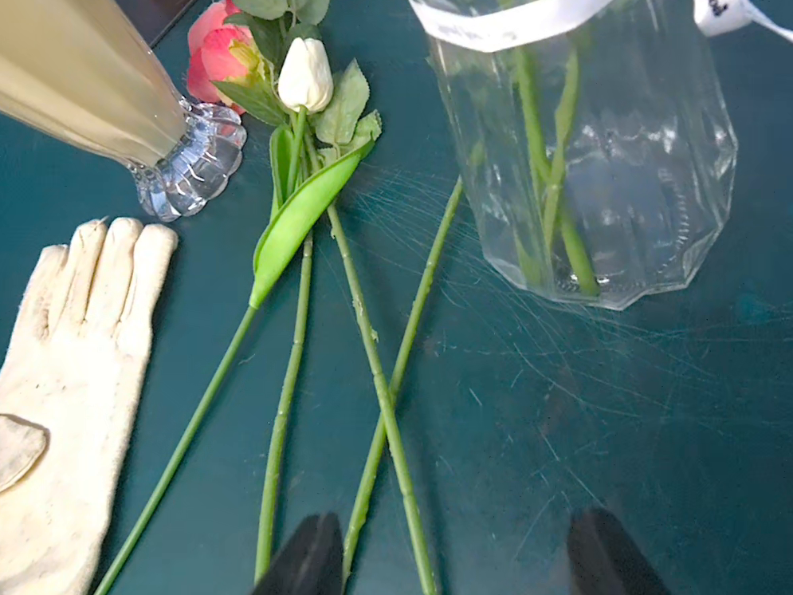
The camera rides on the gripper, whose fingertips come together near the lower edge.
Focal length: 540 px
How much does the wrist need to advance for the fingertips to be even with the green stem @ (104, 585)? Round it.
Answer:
0.11m forward.
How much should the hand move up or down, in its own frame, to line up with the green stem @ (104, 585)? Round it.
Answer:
About 0.18m down.
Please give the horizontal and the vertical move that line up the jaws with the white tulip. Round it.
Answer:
Shift 0.09m to the left and 0.02m up.
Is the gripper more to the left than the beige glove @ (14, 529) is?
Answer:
no
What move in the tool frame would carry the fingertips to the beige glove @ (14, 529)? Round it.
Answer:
It's 0.25m to the left, 0.18m down and 0.14m forward.
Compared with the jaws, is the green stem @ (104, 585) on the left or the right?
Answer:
Left.
